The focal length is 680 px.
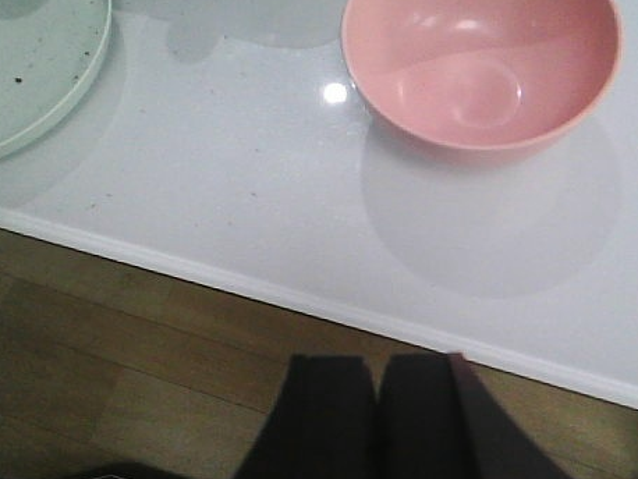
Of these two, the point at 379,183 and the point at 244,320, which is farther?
the point at 244,320

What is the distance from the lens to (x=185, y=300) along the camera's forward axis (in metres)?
1.17

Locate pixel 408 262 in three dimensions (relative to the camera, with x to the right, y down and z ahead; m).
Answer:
(0.045, 0.012, 0.345)

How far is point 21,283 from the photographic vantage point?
4.008 ft

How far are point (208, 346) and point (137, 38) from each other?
787 millimetres

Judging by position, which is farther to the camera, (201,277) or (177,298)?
(177,298)

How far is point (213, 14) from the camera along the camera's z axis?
1.367 feet

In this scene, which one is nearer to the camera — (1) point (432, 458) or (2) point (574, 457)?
(1) point (432, 458)

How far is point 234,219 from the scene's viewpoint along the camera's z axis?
36.3 centimetres

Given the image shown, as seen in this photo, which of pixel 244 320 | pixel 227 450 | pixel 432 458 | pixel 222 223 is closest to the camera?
pixel 432 458

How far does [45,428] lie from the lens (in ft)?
3.69

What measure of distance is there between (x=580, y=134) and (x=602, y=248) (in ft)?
0.22

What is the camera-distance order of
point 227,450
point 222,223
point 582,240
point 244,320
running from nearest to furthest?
point 582,240 → point 222,223 → point 227,450 → point 244,320

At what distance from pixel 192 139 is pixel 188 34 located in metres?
0.07

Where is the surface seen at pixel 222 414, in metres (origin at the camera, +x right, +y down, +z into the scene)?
(-0.150, 0.273, 1.097)

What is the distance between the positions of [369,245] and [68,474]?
91.5 cm

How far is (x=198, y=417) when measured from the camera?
43.28 inches

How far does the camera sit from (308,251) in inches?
13.89

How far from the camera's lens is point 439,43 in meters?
0.38

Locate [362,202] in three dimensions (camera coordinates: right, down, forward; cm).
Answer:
(2.3, -2.0, 36.1)

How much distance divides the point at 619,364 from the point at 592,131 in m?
0.13

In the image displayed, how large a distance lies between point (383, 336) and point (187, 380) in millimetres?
842

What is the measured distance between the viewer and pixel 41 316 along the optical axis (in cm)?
119.5
